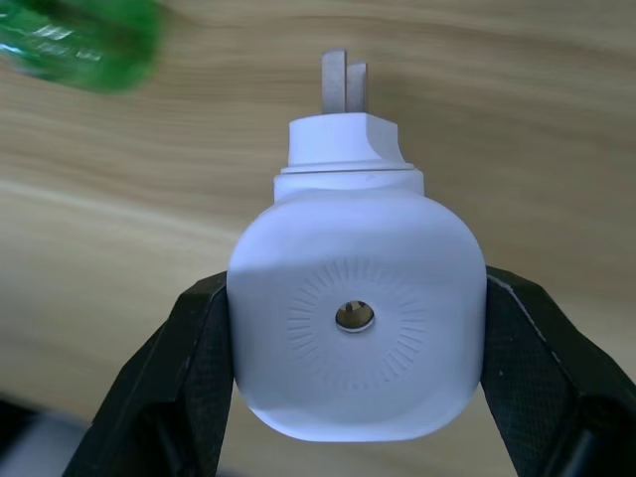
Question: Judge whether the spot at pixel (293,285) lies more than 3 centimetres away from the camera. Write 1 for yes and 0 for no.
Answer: 1

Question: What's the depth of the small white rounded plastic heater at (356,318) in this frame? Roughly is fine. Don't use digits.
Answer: Nine centimetres

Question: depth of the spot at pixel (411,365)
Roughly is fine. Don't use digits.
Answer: Eight centimetres

